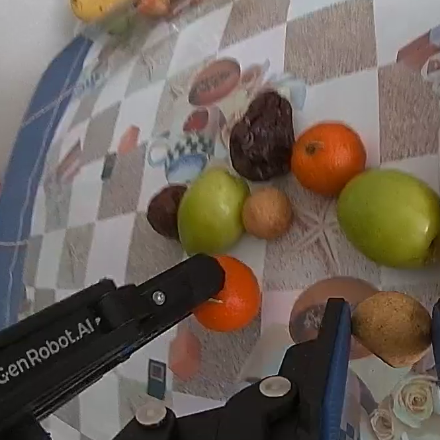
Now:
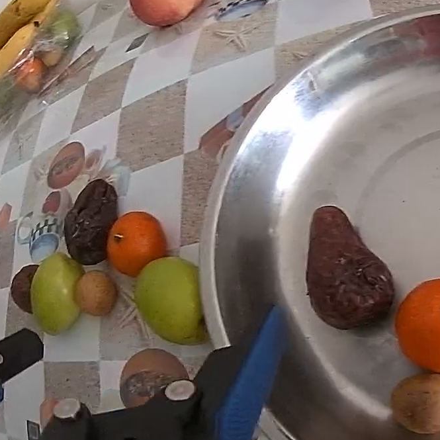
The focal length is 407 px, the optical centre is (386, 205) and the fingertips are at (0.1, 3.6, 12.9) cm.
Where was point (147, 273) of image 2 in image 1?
[356, 186]
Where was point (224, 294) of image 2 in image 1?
out of view
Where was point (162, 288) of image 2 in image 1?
[388, 201]
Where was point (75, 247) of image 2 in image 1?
[247, 160]
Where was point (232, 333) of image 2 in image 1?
out of view
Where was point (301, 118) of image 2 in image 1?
out of view
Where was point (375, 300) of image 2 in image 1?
out of view
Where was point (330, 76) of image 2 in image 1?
out of view
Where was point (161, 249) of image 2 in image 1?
[361, 163]
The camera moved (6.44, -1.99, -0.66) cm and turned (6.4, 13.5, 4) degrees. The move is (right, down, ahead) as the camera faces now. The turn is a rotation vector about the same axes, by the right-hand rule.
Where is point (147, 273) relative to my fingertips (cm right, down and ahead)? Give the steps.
Match in image 1: (356, 186)
Lens distortion: too large to triangulate
Estimated depth ~ 16.9 cm
Right of the camera ~ -11.5 cm
Down from the camera ~ 3.2 cm
From the fingertips = (right, down, depth) - fingertips = (-11.5, 3.2, 16.9) - (0.1, 3.6, 12.9) = (-11.6, -0.4, 4.0) cm
Is that point where the fingertips would close? no
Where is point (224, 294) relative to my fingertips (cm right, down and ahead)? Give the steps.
Match in image 1: out of view, so can't triangulate
Estimated depth ~ 16.0 cm
Right of the camera ~ -6.9 cm
Down from the camera ~ 3.8 cm
From the fingertips = (right, down, depth) - fingertips = (-6.9, 3.8, 16.0) - (0.1, 3.6, 12.9) = (-7.0, 0.2, 3.1) cm
Is that point where the fingertips would close? no
